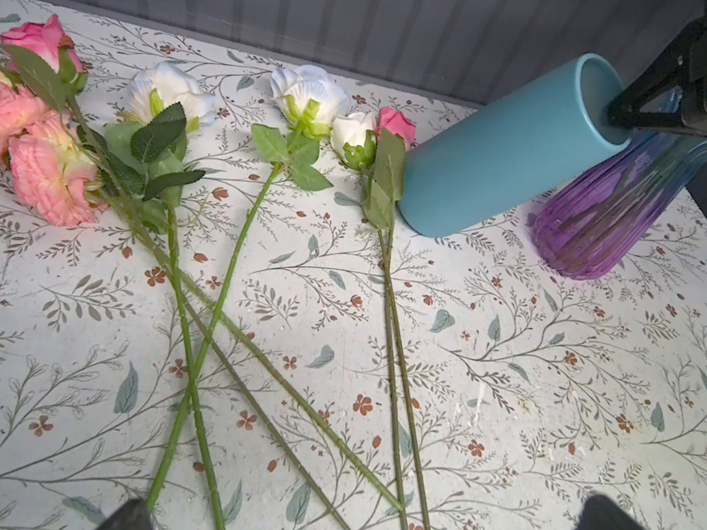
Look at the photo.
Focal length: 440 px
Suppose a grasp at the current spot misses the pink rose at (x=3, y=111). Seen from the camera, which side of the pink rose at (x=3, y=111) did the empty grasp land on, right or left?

Right

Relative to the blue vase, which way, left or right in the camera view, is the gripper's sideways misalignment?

Left

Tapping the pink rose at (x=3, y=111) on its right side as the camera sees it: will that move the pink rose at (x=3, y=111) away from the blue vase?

Yes

